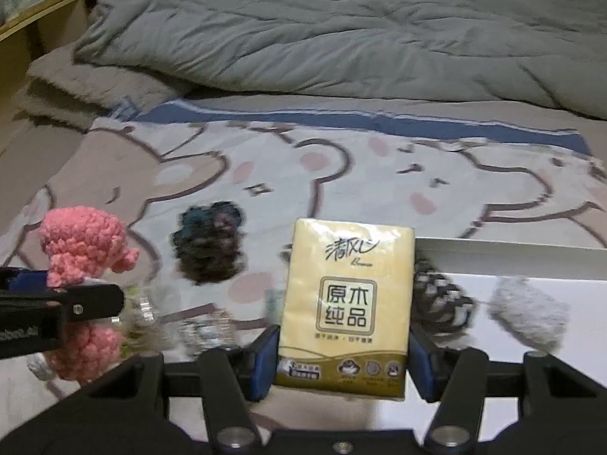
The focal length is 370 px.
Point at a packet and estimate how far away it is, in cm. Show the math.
Position in the image: (347, 303)
Edges: (339, 391), (354, 223)
Apparent size = √((354 - 339)² + (391 - 223)²) = 169 px
Actual size ≈ 6.0 cm
Distance from the camera = focal length × actual size / apparent size = 370 × 6.0 / 169 = 13.1 cm
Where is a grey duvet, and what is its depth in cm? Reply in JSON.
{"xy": [235, 23], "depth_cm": 68.4}
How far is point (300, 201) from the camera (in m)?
0.466
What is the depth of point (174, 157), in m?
0.543
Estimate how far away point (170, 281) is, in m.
0.379
